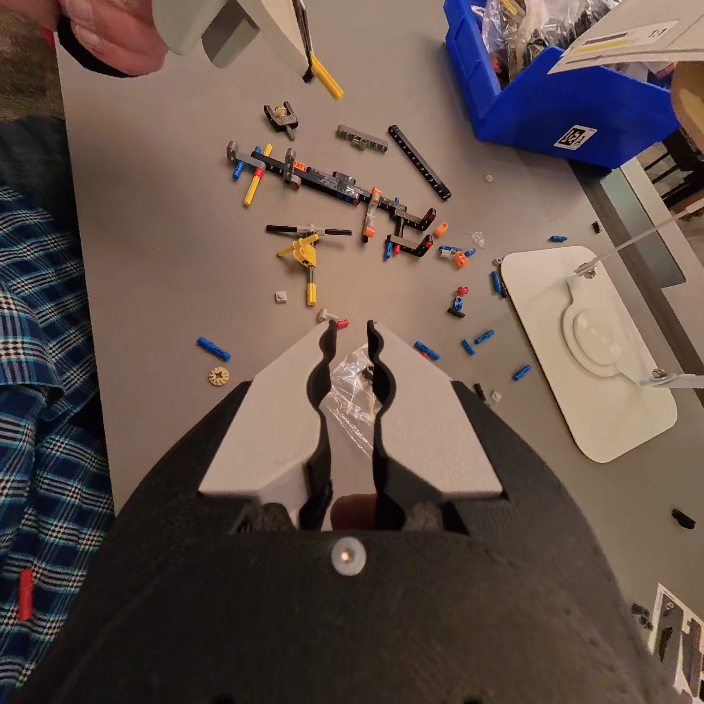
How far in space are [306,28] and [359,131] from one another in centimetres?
19.8

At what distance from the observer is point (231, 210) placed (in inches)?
9.65

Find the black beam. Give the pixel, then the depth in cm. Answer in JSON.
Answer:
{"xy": [419, 162], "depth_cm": 32.2}

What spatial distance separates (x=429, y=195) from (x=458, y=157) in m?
0.084

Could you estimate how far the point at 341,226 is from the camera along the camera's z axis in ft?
0.898

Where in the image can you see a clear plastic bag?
[350,396]

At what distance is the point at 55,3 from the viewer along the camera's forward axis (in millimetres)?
158

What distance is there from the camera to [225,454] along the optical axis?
71 mm

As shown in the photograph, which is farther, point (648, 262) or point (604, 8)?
point (648, 262)

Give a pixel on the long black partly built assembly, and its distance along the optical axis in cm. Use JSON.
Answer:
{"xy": [335, 183], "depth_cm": 27.6}

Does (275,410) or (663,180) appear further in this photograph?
(663,180)

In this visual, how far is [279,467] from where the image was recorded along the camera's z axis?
6.8cm

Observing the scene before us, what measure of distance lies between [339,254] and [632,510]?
0.359m

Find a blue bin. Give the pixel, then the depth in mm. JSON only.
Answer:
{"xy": [552, 106], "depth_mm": 340}

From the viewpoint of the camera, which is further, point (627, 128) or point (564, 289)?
point (627, 128)

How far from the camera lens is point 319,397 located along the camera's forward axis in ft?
0.345

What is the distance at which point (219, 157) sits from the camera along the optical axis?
10.12 inches

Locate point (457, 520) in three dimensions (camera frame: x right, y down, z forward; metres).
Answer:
(0.022, 0.035, 0.060)

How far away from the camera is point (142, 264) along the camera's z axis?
0.211 m

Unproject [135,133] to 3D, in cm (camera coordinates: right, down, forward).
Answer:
(-17.5, -17.8, 24.0)

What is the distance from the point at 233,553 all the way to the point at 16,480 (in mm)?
170

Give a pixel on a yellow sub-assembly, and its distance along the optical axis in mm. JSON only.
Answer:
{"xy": [304, 251], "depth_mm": 234}
